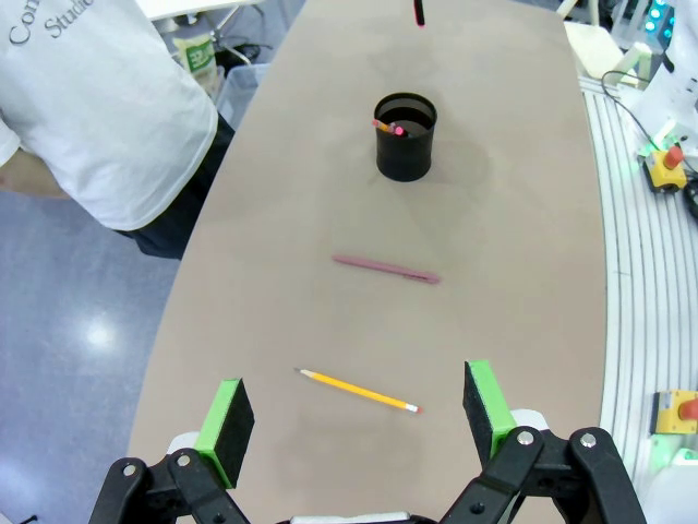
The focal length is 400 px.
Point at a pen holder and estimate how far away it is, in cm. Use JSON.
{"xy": [404, 158], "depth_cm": 51.3}
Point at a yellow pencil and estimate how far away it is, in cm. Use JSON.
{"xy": [313, 376], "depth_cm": 46.8}
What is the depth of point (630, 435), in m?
0.507
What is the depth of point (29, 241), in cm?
178.4
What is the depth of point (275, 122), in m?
0.628
